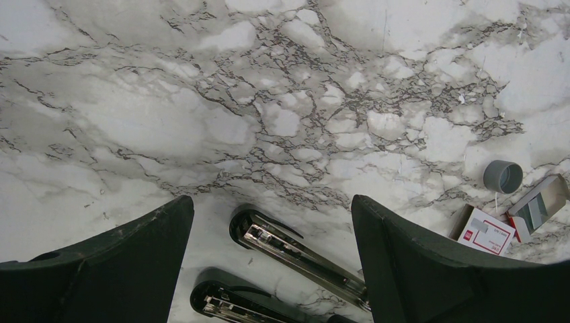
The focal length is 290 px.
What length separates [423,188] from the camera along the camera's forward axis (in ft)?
0.91

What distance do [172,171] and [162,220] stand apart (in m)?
0.11

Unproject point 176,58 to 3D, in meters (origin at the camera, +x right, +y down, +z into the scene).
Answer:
(-0.077, -0.073, 0.199)

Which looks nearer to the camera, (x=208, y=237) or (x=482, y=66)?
(x=208, y=237)

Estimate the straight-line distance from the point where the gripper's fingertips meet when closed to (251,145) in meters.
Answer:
0.09

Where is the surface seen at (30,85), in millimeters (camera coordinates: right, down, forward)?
(-161, -50, 180)

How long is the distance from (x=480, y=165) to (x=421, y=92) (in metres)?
0.10

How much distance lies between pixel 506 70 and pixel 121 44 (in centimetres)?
33.3

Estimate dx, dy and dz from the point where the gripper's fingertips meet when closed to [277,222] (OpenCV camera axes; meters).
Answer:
(-0.001, 0.028, 0.089)

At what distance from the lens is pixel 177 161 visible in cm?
21.2

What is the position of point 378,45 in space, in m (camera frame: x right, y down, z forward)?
(0.075, -0.098, 0.238)

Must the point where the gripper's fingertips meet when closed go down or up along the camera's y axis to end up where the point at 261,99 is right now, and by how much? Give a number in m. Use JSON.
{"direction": "up", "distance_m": 0.068}

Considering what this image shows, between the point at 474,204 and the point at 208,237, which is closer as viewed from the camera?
the point at 208,237

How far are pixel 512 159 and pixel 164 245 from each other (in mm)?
344

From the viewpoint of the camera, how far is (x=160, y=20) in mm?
193

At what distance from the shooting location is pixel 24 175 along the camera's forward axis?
0.616 feet

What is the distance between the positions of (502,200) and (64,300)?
372 mm

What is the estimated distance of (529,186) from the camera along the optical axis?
0.32 metres

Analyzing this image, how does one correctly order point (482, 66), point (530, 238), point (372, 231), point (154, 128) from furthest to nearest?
1. point (530, 238)
2. point (482, 66)
3. point (154, 128)
4. point (372, 231)

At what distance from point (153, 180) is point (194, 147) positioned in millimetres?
38

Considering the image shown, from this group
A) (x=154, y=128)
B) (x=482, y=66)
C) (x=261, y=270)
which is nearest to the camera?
(x=154, y=128)

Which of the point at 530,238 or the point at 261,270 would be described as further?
the point at 530,238

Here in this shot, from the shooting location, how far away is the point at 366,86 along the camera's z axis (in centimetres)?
24.2

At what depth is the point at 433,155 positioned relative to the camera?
0.27 metres

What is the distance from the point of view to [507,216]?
0.31m

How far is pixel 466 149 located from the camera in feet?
0.93

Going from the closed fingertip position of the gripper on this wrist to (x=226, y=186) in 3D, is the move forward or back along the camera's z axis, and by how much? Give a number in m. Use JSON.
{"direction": "forward", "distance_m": 0.076}
